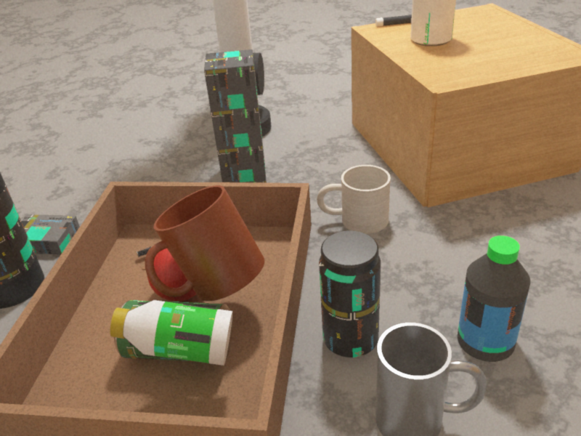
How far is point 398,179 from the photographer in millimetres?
958

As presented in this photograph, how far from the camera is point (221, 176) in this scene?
1.00 metres

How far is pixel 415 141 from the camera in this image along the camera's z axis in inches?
34.20

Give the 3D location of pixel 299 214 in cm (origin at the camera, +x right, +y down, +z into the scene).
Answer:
(1.2, -0.5, 77.0)

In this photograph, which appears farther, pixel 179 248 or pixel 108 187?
pixel 108 187

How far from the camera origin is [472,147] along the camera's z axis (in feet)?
2.78

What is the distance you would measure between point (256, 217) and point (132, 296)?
213 millimetres

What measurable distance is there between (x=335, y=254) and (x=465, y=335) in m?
0.18

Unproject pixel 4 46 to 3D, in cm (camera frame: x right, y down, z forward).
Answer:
(-81.7, -48.9, 165.5)

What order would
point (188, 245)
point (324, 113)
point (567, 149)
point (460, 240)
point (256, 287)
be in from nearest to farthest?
point (188, 245)
point (256, 287)
point (460, 240)
point (567, 149)
point (324, 113)

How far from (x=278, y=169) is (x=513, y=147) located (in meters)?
0.38

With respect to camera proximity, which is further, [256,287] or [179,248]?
[256,287]

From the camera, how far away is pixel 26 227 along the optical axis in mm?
874

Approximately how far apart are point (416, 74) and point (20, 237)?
0.58 meters

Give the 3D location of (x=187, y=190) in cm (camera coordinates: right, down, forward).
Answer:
(-15.1, -4.0, 85.0)

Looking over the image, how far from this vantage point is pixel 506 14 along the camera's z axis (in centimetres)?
101.6

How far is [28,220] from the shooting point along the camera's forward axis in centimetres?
88.9

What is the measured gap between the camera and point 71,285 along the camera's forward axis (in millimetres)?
741

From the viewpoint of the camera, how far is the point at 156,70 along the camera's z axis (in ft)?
4.67

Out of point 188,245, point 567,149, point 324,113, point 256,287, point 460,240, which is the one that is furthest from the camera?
point 324,113

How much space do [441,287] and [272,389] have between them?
0.30 m

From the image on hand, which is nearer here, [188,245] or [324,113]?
[188,245]

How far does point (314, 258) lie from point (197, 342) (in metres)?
0.28
